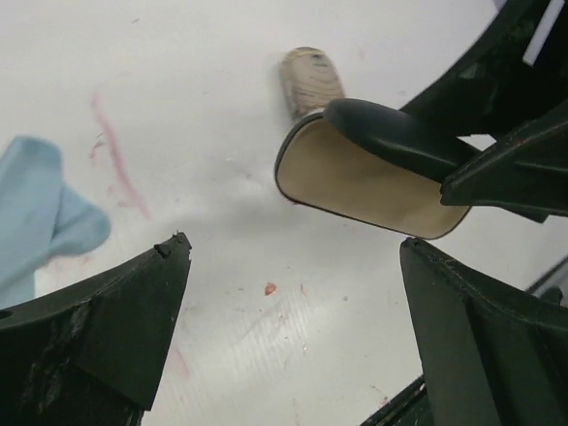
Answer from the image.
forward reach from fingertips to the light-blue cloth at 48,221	78 mm
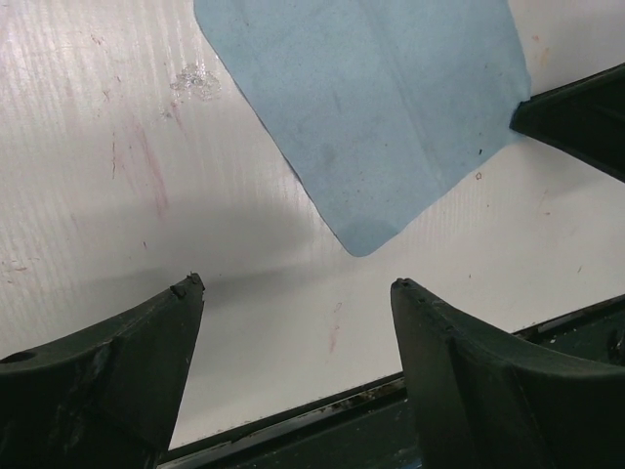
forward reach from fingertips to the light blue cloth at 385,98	83 mm
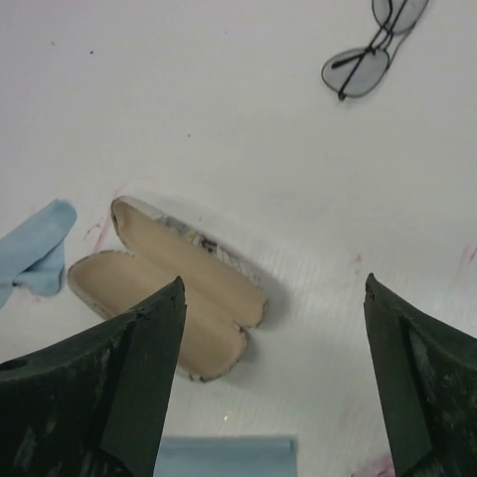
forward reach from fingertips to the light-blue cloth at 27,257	150 mm
